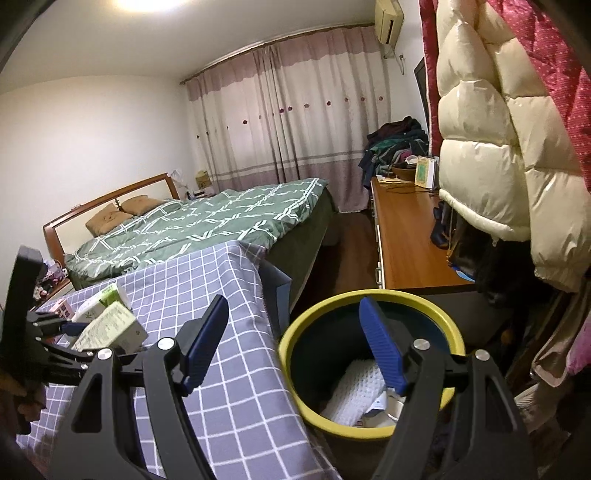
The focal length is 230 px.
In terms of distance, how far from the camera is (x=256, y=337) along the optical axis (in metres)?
0.232

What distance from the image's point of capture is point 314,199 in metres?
1.676

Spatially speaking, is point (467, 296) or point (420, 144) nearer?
point (467, 296)

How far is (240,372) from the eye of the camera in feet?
0.621

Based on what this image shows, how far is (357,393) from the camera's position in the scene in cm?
30.0

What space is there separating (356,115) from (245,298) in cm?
277.2

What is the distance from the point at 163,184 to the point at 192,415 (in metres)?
3.177

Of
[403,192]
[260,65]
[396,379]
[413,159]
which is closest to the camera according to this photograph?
[396,379]

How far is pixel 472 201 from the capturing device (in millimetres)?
266

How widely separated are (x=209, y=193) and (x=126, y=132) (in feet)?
5.298

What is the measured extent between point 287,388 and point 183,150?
3.675 metres

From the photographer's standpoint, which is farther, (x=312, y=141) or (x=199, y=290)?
(x=312, y=141)

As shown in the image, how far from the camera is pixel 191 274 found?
14.82 inches

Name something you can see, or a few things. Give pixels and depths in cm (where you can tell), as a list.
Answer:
- wooden desk [406,240]: 73.7 cm
- bed [207,221]
- yellow-rimmed bin [376,294]

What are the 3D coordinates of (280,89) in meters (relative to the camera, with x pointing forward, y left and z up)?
(2.488, 0.169, 1.999)

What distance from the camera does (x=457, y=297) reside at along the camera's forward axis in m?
0.465

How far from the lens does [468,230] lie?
43.6cm

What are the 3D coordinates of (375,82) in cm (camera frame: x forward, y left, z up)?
(217.4, -101.4, 198.3)
